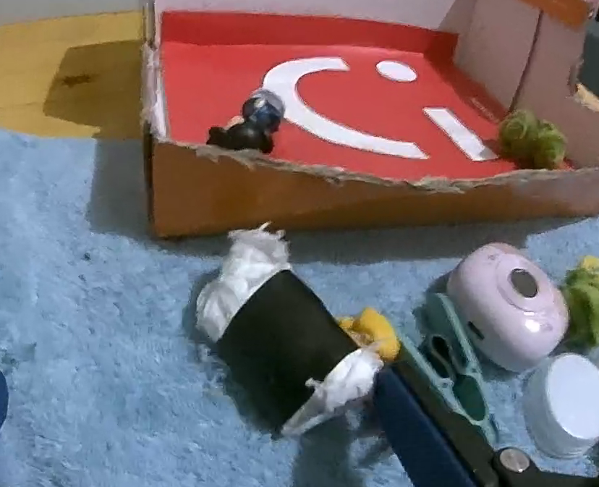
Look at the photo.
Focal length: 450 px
Question: 200 mm — is pixel (273, 274) closer than that to the camera? (Y/N)
Answer: Y

Question: Which is the more faraway one, pixel (469, 311) or pixel (130, 106)?
Answer: pixel (130, 106)

Question: the depth at pixel (291, 190), in mm? Digits only.
Answer: 149

Question: distance from camera to pixel (534, 417), in mm? Digits only.
Answer: 136

Question: Would you say pixel (108, 468) is behind pixel (363, 163), depth-wise, from the camera's view? (Y/N)
Answer: N

